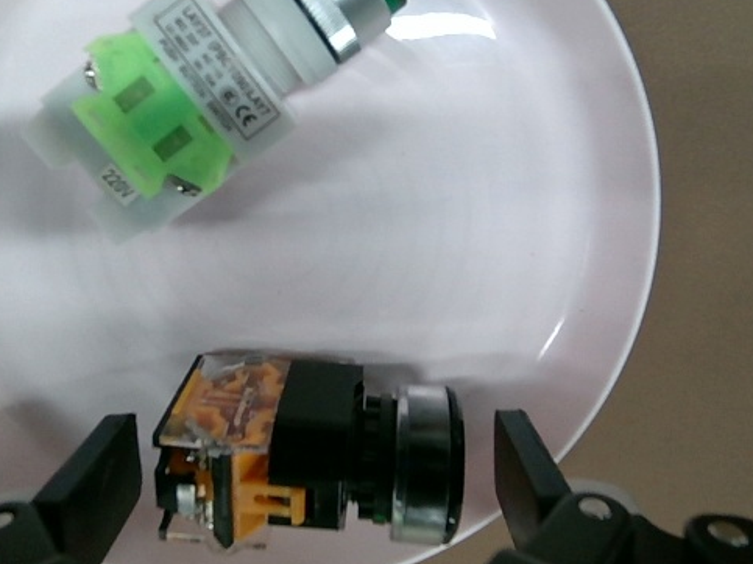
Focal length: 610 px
<question>Where does the small component at (x=267, y=441) sit laterally compared with the fingertips, in centimeters?</question>
<answer>0.9cm to the left</answer>
